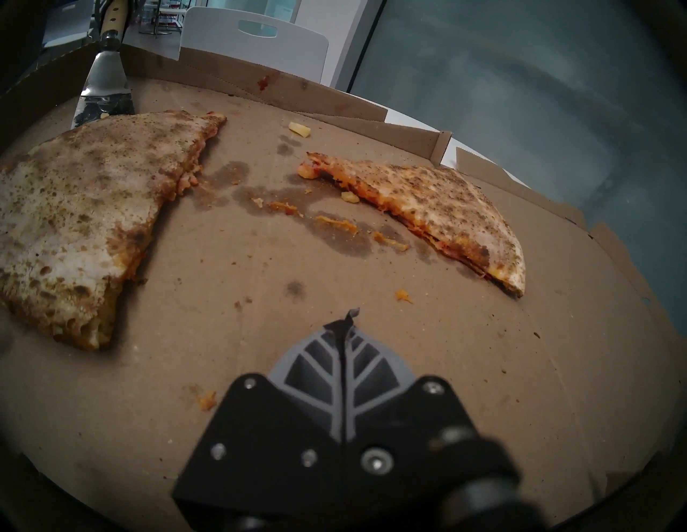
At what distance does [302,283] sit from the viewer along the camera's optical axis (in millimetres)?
132

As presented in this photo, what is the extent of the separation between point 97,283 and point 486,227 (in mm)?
256

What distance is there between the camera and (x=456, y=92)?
2.265 ft

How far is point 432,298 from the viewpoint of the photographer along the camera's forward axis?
0.158 metres

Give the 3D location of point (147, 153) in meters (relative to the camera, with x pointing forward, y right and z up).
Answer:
(0.139, -0.114, 0.063)

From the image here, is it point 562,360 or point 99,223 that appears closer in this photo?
point 99,223

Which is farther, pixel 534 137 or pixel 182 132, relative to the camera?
pixel 534 137

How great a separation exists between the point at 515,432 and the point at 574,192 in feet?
2.196

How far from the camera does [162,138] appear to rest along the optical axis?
0.502 ft

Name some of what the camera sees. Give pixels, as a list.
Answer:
- slice (75,208)

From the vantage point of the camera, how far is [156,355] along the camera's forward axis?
8.6 centimetres

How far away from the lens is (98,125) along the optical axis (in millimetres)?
136

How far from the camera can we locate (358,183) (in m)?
0.200

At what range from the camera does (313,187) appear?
0.638 ft

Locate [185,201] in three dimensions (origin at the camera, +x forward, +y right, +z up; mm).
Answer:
(140, -87, 33)

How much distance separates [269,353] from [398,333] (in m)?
0.066

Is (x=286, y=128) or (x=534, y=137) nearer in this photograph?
(x=286, y=128)

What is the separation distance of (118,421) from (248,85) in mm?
317
